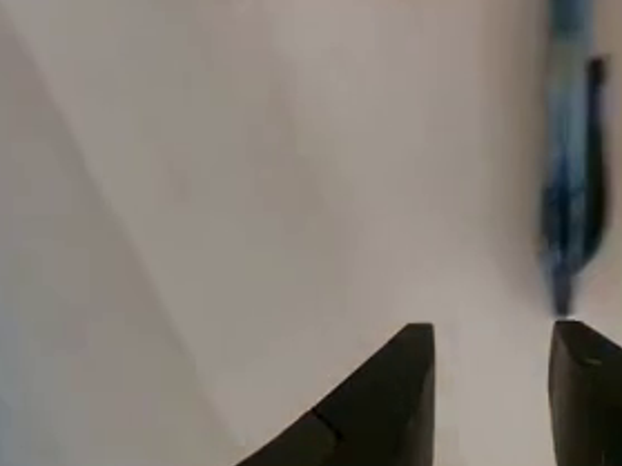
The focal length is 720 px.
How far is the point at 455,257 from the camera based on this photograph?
160 mm

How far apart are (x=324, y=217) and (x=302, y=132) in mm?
20

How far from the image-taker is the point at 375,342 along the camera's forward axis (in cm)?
16.9

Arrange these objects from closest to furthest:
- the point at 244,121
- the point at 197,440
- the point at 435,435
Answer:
1. the point at 435,435
2. the point at 244,121
3. the point at 197,440

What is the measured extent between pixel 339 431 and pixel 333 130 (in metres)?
0.100

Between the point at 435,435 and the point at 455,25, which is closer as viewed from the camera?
the point at 435,435

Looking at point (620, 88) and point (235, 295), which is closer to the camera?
point (620, 88)

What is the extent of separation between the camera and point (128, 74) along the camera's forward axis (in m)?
0.170

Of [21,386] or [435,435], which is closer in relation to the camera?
[435,435]

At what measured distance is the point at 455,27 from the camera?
0.488 ft

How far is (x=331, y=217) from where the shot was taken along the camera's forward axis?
165 mm

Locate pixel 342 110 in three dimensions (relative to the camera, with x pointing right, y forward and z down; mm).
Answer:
(7, 159, -27)

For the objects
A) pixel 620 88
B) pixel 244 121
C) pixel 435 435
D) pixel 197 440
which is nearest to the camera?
pixel 435 435

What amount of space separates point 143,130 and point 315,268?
0.164ft

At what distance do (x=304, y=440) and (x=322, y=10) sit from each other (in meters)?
0.110

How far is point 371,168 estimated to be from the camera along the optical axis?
16.0 cm

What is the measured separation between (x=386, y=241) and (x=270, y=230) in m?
0.027

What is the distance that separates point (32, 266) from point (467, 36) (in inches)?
4.63

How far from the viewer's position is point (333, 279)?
16.8 centimetres

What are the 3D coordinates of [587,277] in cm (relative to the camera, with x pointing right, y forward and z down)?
(6.1, 15.2, 1.0)

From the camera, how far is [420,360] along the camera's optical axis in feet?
0.291

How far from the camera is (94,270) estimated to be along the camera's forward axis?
0.184 meters

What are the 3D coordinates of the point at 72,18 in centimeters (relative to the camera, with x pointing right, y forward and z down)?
(-5.2, 17.1, -4.8)
